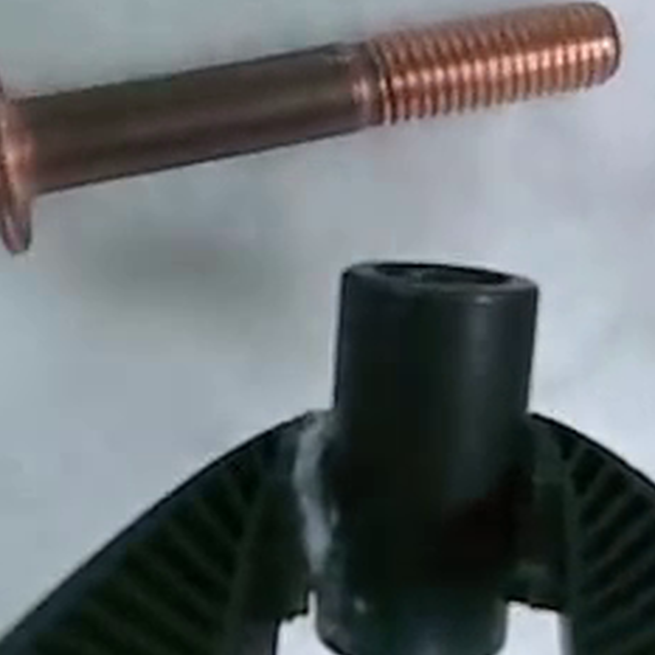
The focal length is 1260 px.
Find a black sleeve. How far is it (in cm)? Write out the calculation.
Position in the image: (437, 335)
Edge pixels: (294, 465), (527, 470)
Size in the image = √((527 - 294)² + (470 - 465)²) = 233 px
Real size ≈ 2.3 cm
Distance from the camera = focal length × real size / size in the image = 1260 × 2.3 / 233 = 12.4 cm
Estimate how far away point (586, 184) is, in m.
0.15
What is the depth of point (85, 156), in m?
0.13
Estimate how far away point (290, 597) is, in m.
0.12
